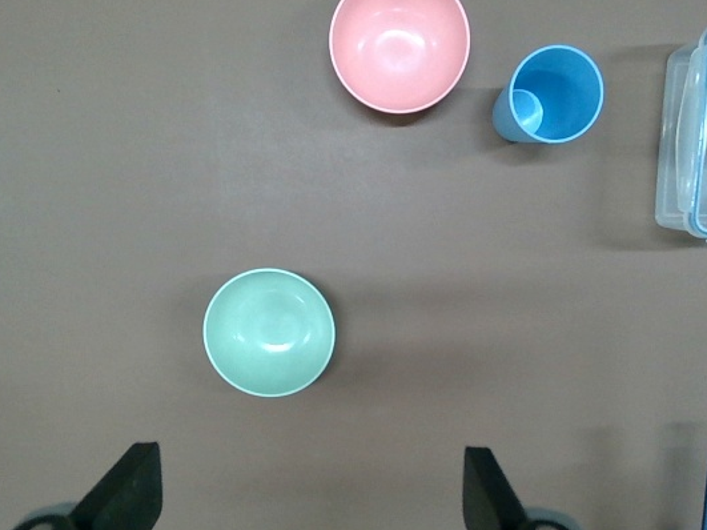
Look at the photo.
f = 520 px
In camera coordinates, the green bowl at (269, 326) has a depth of 568 millimetres.
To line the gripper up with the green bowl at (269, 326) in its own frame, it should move 75 millimetres left and 50 millimetres down.
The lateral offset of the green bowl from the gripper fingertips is 75 millimetres left.
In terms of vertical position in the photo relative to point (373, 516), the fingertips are further up.
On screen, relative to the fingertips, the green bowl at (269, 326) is higher.
